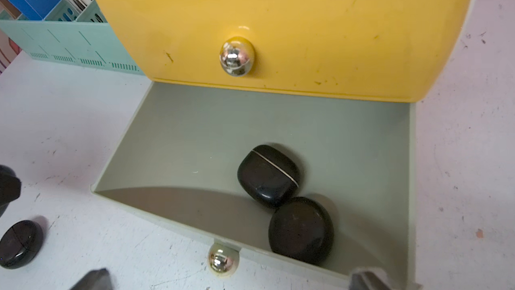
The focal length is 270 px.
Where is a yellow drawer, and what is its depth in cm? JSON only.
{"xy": [349, 35], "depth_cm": 14.6}
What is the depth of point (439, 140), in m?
0.249
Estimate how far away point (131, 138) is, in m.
0.237
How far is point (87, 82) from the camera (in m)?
0.464
